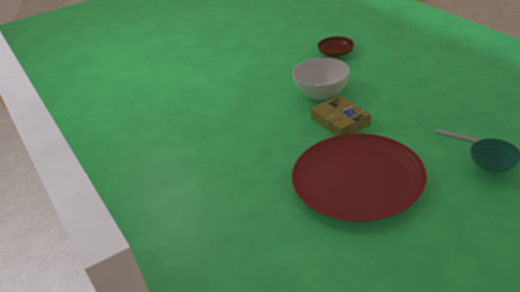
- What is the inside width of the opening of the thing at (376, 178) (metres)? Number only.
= 0.226
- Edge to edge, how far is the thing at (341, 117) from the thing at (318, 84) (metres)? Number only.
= 0.011
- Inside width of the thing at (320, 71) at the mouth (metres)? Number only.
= 0.121
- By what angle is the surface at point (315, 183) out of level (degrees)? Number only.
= 0
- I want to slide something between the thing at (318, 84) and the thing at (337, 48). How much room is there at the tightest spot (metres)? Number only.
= 0.089
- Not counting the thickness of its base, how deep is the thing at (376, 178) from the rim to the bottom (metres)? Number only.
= 0.014
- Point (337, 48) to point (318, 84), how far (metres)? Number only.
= 0.177
